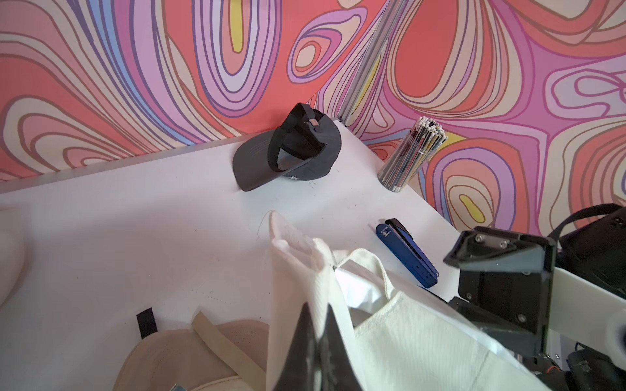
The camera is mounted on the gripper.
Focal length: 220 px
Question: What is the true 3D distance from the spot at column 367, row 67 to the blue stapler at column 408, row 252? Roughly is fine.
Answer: 58 cm

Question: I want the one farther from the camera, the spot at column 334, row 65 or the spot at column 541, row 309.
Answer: the spot at column 334, row 65

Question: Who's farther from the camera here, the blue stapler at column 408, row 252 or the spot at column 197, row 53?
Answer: the blue stapler at column 408, row 252

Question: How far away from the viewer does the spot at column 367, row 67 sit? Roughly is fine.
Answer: 74 cm

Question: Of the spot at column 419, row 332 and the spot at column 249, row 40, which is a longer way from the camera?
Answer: the spot at column 249, row 40

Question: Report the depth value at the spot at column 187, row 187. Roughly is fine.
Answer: 41 cm

